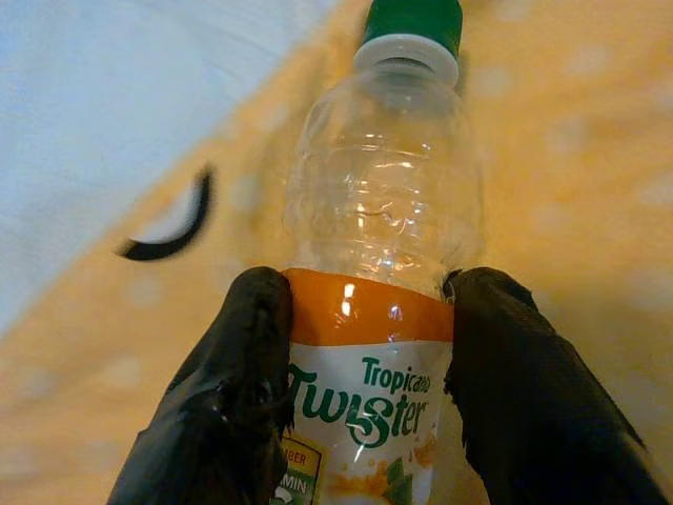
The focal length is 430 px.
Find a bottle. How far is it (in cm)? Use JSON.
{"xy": [384, 184], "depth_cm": 10.1}
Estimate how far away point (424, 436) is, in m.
0.09
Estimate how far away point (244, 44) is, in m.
0.17
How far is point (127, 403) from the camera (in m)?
0.12
